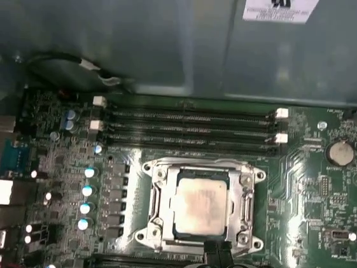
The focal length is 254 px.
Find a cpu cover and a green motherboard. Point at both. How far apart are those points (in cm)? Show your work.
Cpu cover: pixel (245, 206), depth ≈ 20.1 cm
Green motherboard: pixel (305, 190), depth ≈ 20.8 cm
Difference in the image plane ≈ 5.3 cm
Depth difference = 20.8 − 20.1 = 0.7 cm
Straight-line distance = √(difference in the image plane² + depth difference²) = √(5.3² + 0.7²) = 5.3 cm
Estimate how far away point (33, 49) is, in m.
0.160
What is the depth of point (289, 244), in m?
0.202
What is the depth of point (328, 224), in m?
0.205
